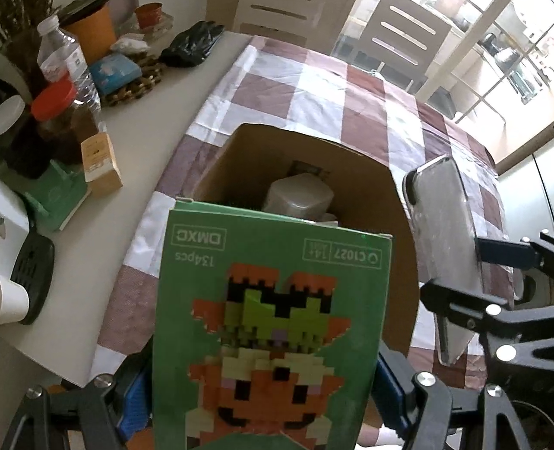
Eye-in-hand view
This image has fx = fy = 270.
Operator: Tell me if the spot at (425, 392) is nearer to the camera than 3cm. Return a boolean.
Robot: False
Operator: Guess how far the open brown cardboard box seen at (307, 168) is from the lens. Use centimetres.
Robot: The camera is 25.8cm from the open brown cardboard box seen at (307, 168).
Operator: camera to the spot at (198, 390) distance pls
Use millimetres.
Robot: 72mm from the camera.
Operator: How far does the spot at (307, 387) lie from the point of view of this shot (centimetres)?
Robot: Estimated at 7.7cm.
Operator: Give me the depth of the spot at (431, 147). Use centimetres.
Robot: Depth: 53.7cm.
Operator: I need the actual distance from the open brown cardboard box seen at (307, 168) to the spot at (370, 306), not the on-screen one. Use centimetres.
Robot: About 19.2cm apart.
